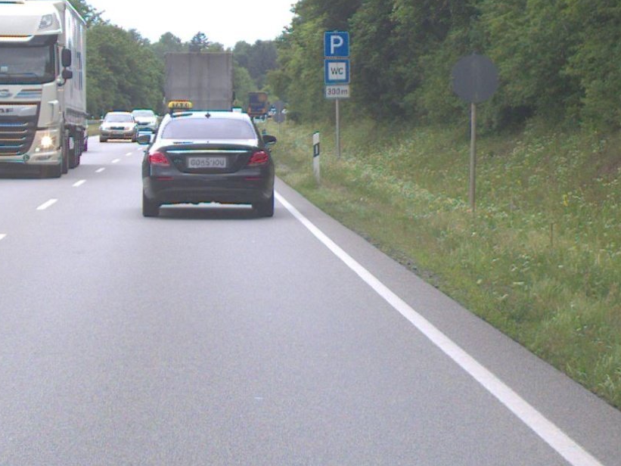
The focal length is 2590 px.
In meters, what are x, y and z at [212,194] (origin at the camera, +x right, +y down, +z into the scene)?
(-1.29, -0.50, 34.07)

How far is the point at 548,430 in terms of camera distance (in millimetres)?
12346

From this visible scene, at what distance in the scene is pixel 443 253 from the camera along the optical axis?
87.4 feet

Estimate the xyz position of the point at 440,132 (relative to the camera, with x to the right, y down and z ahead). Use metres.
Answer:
(3.64, -2.82, 72.78)

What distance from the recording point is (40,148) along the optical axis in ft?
188

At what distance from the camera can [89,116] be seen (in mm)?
60266

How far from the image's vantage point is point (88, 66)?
59.4m

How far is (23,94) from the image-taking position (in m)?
57.2

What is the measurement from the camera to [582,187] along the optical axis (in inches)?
1543

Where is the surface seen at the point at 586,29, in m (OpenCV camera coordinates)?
(5.09, -3.74, 47.93)

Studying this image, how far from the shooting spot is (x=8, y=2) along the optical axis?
59.1 m

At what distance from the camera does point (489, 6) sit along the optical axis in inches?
2395
